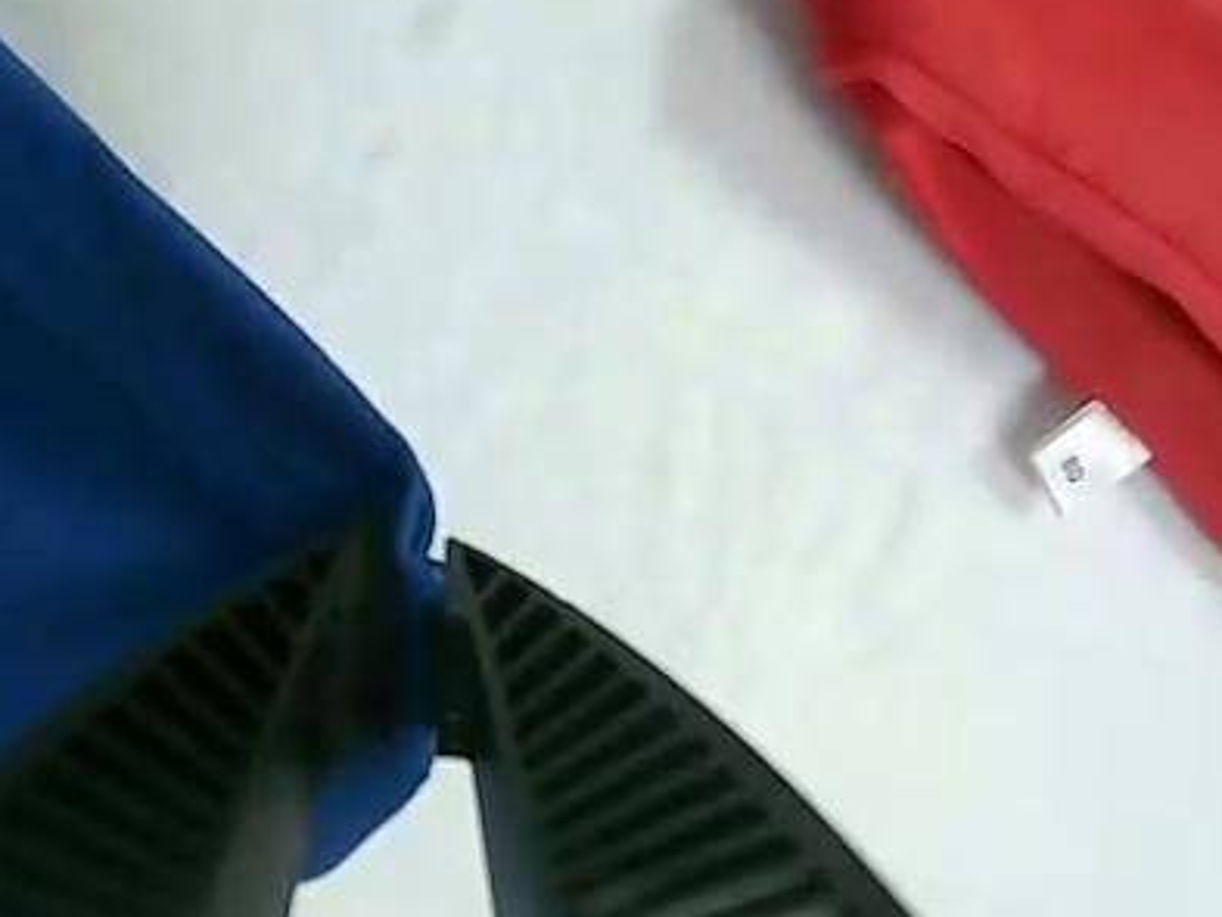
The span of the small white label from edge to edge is 0.015 m.
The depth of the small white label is 0.224 m.
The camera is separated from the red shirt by 0.199 m.
